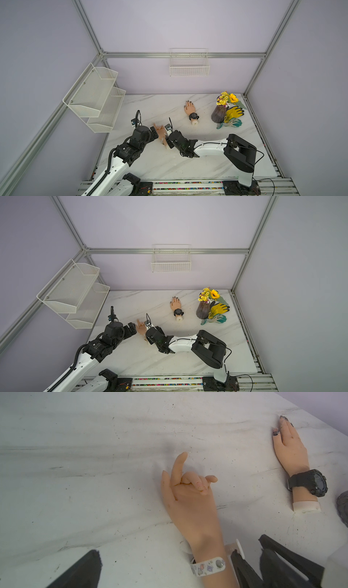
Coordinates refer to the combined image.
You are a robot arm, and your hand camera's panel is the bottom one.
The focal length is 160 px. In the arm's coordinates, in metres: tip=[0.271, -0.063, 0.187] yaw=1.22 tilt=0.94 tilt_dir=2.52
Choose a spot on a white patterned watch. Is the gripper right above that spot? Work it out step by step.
White patterned watch: pixel (208, 565)
Where the gripper would land: (143, 551)
Error right in the picture ≈ 0.082 m
Error up in the picture ≈ -0.017 m
Picture right, in the arm's axes = (cos(yaw), sin(yaw)) = (cos(1.22), sin(1.22)) = (0.344, 0.939)
Picture up, in the arm's axes = (-sin(yaw), cos(yaw)) = (-0.939, 0.344)
Move = error right * picture right + error up * picture up = 0.082 * (0.344, 0.939) + (-0.017) * (-0.939, 0.344) = (0.044, 0.071) m
New position = tip + move = (0.271, -0.063) + (0.044, 0.071) = (0.315, 0.008) m
Length of the move = sqrt(0.044^2 + 0.071^2) = 0.084 m
Lined up (within 0.02 m)? 0.084 >= 0.02, so no
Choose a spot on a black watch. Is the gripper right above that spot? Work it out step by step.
Black watch: pixel (308, 482)
Where the gripper would land: (143, 551)
Error right in the picture ≈ 0.321 m
Error up in the picture ≈ 0.118 m
Picture right, in the arm's axes = (cos(yaw), sin(yaw)) = (cos(1.22), sin(1.22)) = (0.344, 0.939)
Picture up, in the arm's axes = (-sin(yaw), cos(yaw)) = (-0.939, 0.344)
Move = error right * picture right + error up * picture up = 0.321 * (0.344, 0.939) + 0.118 * (-0.939, 0.344) = (0.000, 0.342) m
New position = tip + move = (0.271, -0.063) + (0.000, 0.342) = (0.271, 0.279) m
Length of the move = sqrt(0.000^2 + 0.342^2) = 0.342 m
Lined up (within 0.02 m)? 0.342 >= 0.02, so no
